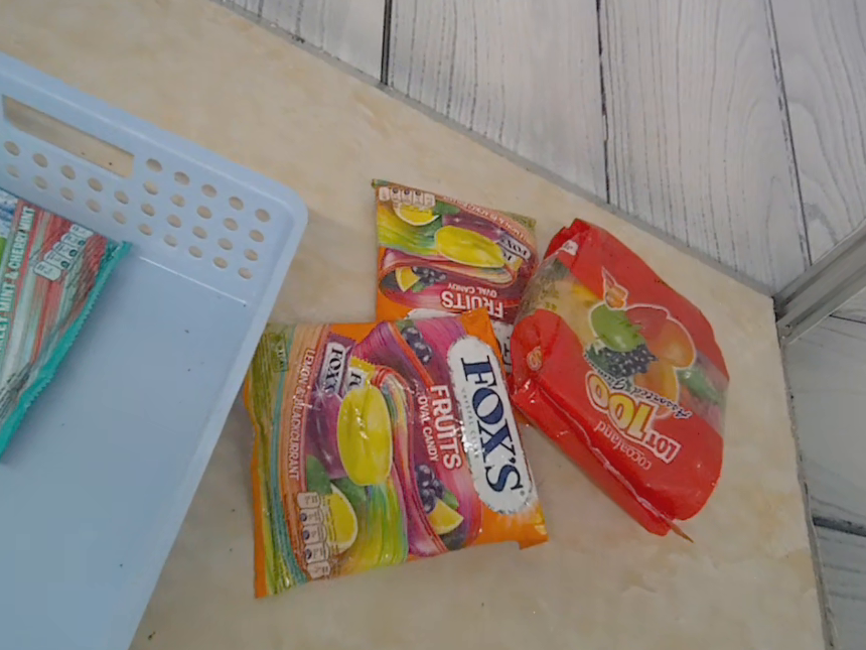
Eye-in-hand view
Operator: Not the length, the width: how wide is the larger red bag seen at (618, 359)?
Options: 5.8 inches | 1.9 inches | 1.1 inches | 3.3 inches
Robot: 5.8 inches
